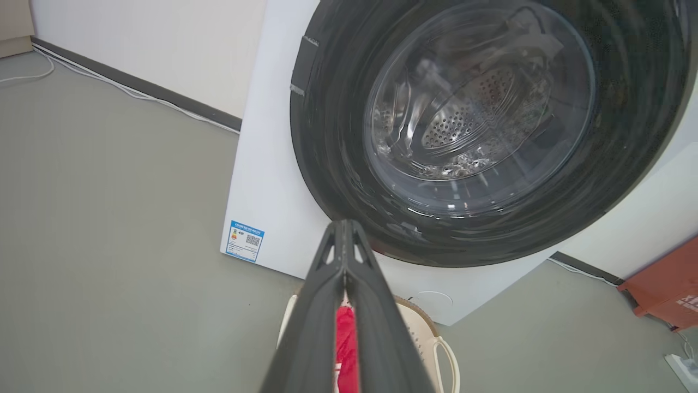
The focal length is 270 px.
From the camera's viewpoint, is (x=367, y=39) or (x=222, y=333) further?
(x=222, y=333)

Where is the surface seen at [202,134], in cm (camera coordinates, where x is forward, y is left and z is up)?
(86.5, 47.5, 17.5)

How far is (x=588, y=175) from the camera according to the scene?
1.133 ft

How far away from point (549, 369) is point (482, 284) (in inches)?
15.09

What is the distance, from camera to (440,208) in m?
0.44

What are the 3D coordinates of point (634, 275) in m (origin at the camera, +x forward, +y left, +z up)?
(0.942, -1.095, -0.335)

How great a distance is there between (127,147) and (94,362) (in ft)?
1.79

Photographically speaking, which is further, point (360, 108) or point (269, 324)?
point (269, 324)

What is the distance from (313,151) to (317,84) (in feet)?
0.30

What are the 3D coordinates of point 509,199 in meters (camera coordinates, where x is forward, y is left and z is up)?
(0.409, -0.255, -0.019)

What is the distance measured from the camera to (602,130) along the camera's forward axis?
31.6cm

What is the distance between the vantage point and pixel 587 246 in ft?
3.05

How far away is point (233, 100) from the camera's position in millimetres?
991

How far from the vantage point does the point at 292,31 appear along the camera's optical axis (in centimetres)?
30.5

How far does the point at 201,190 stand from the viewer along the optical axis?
0.69 metres

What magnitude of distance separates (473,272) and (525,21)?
1.402 ft

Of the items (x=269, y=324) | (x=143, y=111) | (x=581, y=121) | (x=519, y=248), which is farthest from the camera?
(x=143, y=111)

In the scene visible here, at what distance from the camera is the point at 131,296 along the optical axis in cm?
45.5

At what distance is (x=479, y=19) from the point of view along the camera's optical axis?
288 mm

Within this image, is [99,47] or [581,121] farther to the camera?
[99,47]

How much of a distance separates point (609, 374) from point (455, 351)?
21.77 inches

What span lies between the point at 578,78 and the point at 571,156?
0.10 metres

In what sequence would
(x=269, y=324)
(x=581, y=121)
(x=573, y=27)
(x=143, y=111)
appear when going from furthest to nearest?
(x=143, y=111) → (x=269, y=324) → (x=581, y=121) → (x=573, y=27)
